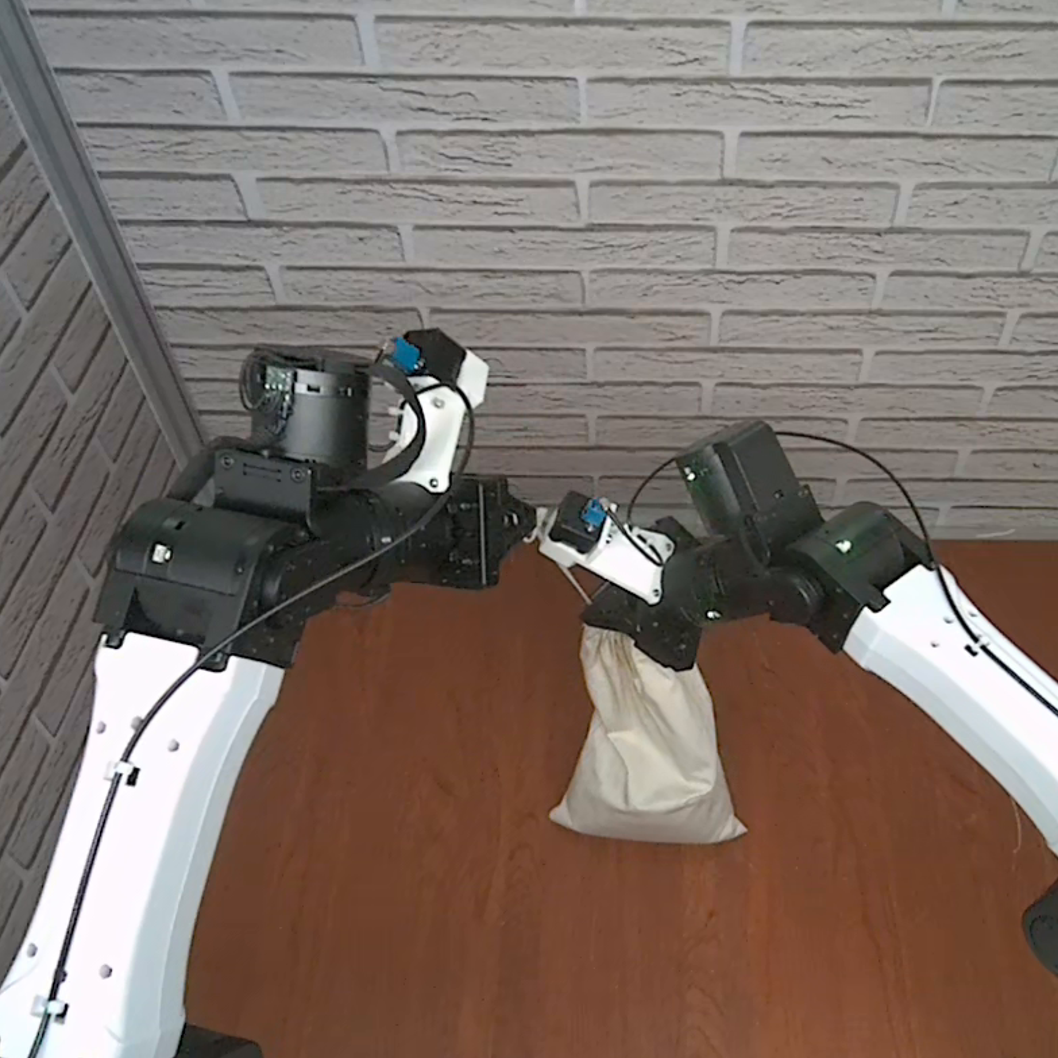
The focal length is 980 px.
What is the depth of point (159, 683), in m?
0.41
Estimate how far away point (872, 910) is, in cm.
92.9
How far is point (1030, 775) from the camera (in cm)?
52.6
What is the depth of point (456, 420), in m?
0.57
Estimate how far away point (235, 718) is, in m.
0.43
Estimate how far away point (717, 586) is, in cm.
66.9
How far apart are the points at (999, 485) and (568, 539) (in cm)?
75.6
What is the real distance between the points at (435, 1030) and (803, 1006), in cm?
32.4
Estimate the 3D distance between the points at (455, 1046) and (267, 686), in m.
0.52
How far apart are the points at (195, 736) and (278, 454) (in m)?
0.14
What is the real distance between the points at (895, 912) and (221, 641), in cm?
70.9
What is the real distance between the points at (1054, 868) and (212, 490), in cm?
82.9
